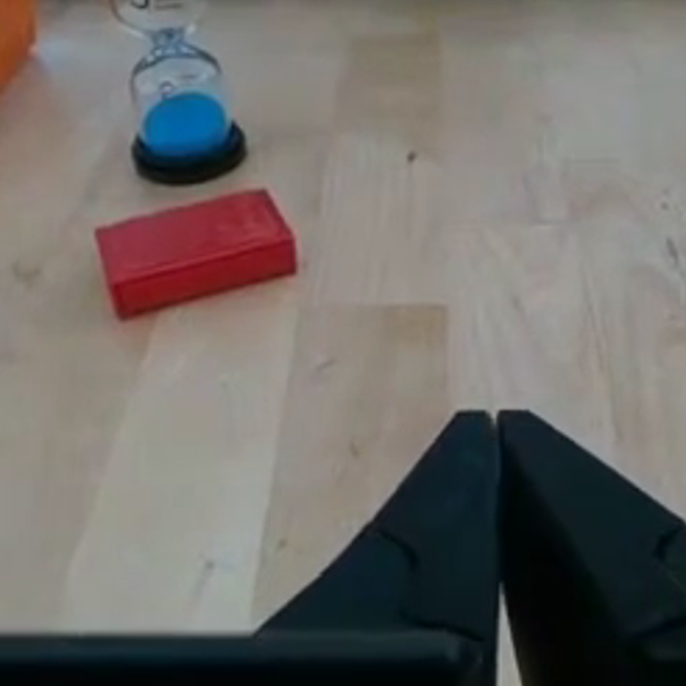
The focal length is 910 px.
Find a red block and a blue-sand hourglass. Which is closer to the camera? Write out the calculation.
Red block: pixel (196, 252), depth: about 29.6 cm
Blue-sand hourglass: pixel (165, 37), depth: about 33.3 cm
Comparison: 29.6 < 33.3
Closer to the camera: red block
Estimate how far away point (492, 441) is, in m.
0.095
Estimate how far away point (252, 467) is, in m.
0.245
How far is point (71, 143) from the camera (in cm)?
38.3
